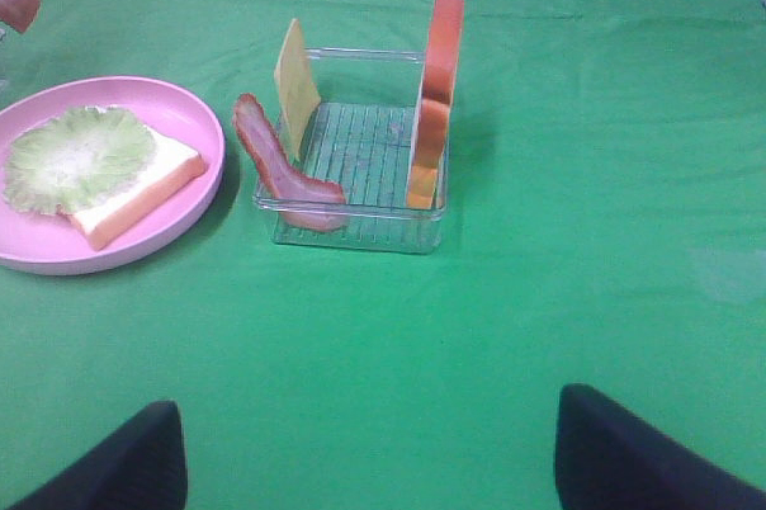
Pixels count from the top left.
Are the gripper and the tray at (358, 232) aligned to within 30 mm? Nope
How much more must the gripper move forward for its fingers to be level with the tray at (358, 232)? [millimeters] About 336 mm
